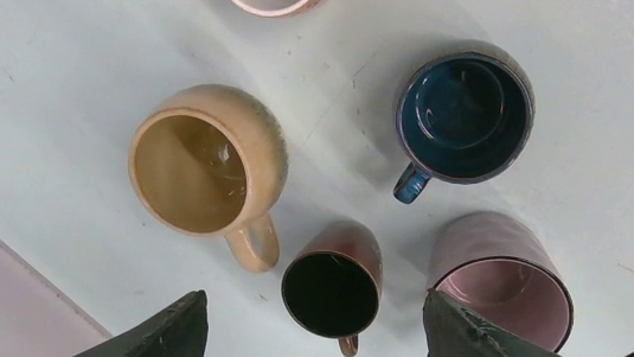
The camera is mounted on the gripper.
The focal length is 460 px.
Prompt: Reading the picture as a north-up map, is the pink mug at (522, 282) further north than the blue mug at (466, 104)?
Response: no

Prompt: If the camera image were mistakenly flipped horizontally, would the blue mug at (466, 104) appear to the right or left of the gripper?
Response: left

